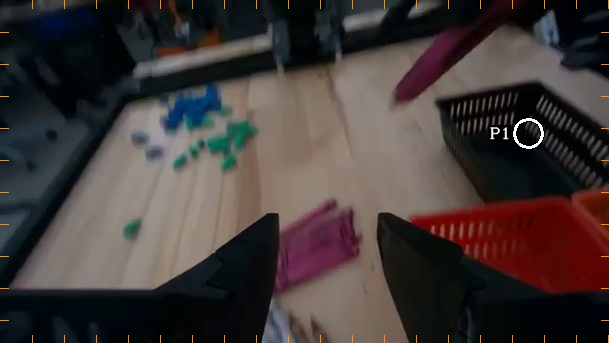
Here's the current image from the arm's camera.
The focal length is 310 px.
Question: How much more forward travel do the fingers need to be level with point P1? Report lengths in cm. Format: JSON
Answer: {"value_cm": 23.5}

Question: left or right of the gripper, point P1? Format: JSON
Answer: {"value": "right"}

